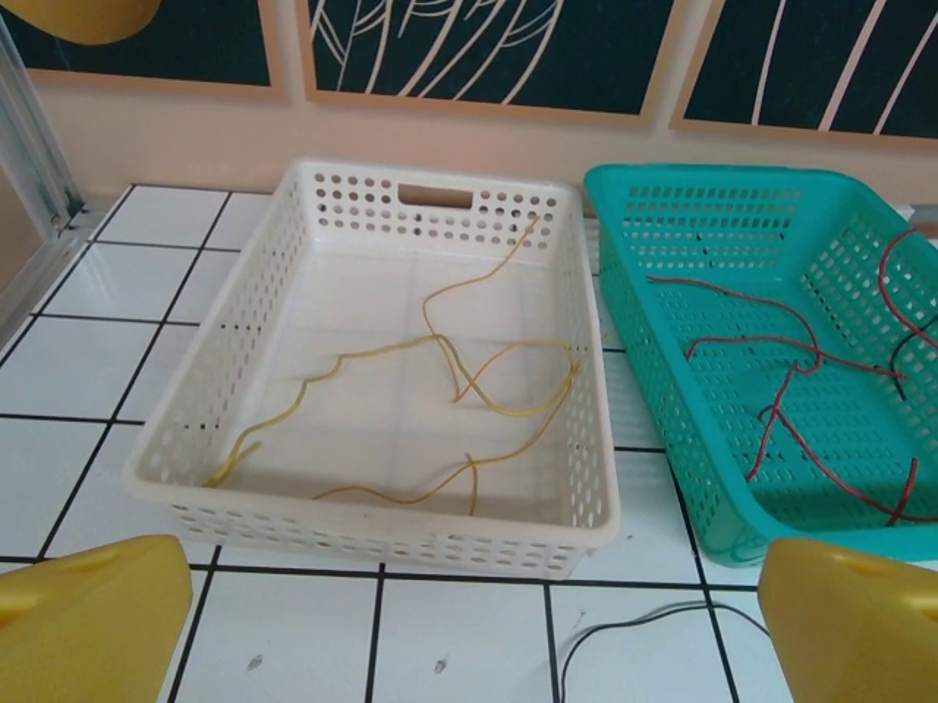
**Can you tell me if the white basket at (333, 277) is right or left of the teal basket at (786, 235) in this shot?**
Left

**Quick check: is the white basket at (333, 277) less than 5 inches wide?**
No

